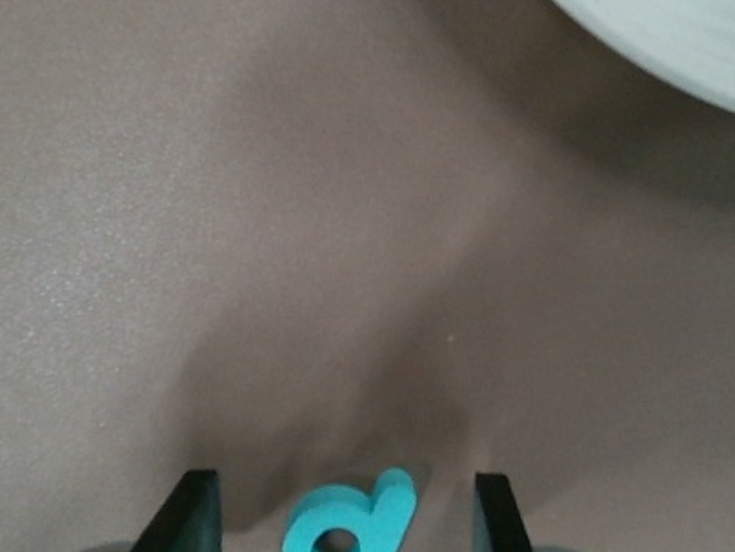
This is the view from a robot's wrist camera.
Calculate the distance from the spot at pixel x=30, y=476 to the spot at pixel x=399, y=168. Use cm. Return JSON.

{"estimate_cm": 10.7}

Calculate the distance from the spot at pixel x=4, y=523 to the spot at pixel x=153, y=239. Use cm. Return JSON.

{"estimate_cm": 7.4}

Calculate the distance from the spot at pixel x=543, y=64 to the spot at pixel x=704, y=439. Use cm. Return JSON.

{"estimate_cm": 9.4}

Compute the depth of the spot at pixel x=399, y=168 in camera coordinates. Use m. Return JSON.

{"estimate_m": 0.149}

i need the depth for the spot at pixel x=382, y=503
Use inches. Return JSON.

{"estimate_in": 6.2}

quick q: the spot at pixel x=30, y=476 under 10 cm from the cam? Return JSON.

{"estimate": false}

